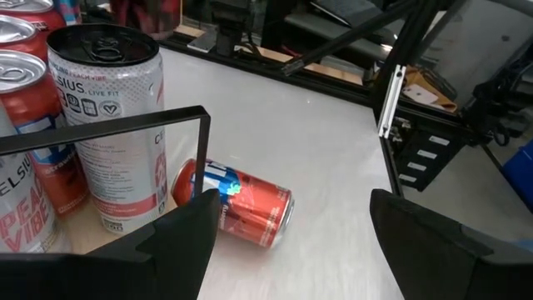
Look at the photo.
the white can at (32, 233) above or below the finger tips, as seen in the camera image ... Below
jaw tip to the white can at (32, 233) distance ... 6.3 in
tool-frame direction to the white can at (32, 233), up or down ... Down
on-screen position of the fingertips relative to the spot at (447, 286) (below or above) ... Above
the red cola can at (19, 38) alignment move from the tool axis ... Left 7.5 in, then up 2.6 in
